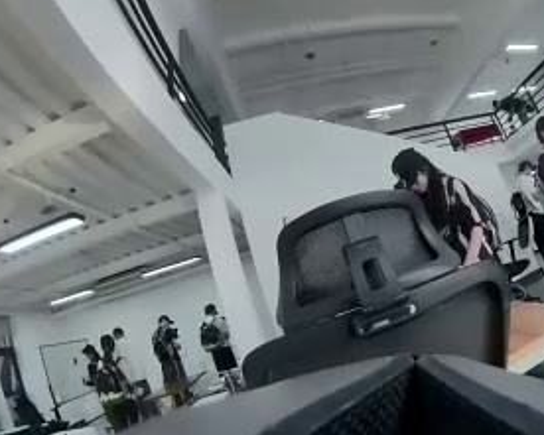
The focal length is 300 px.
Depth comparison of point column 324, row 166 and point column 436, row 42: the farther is point column 436, row 42.
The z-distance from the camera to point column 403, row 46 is 594cm.
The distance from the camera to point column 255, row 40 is 563cm.
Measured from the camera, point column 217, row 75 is 478cm away.
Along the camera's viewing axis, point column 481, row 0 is 448cm out.
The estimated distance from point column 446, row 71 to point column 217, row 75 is 601cm.
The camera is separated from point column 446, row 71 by 664cm.
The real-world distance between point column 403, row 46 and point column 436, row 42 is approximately 91cm.
